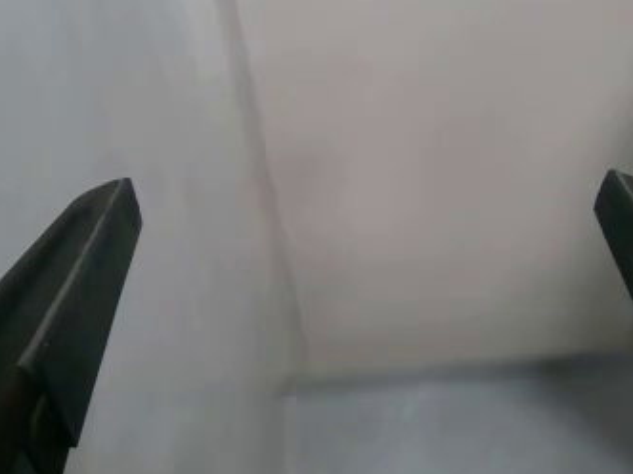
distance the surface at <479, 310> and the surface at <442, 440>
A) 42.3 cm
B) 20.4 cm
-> B
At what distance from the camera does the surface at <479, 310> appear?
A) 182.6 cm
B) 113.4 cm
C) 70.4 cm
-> C
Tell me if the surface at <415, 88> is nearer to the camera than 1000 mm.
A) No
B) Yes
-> B
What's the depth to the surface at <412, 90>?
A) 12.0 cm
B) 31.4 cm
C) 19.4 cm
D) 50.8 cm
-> D
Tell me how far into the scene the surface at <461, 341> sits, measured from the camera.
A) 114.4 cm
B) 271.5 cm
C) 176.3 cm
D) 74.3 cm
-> D
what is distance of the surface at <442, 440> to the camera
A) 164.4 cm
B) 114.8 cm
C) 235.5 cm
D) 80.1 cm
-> D
